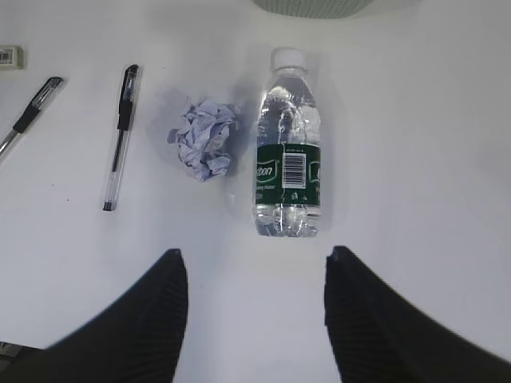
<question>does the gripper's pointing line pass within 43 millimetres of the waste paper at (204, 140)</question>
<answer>no</answer>
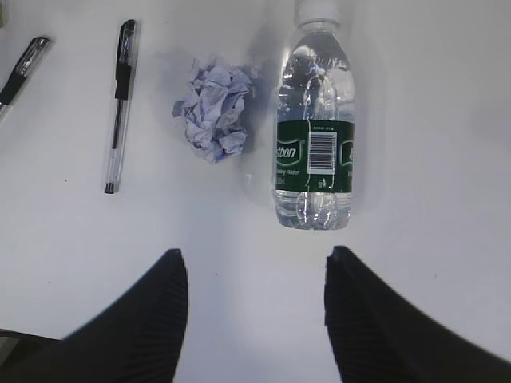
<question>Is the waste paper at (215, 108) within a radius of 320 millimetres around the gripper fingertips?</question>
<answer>yes</answer>
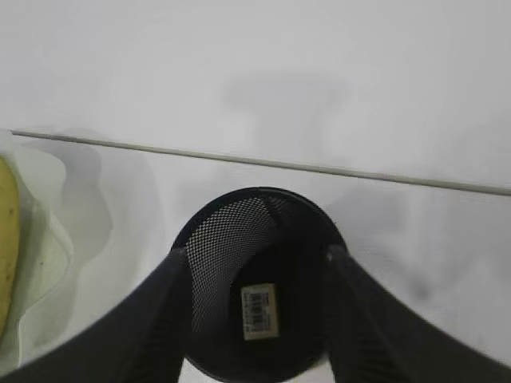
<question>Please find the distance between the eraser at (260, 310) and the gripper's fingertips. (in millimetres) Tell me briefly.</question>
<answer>Estimated at 141 millimetres.</answer>
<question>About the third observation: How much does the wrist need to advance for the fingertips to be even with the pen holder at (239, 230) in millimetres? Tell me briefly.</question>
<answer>89 millimetres from the fingertips.</answer>
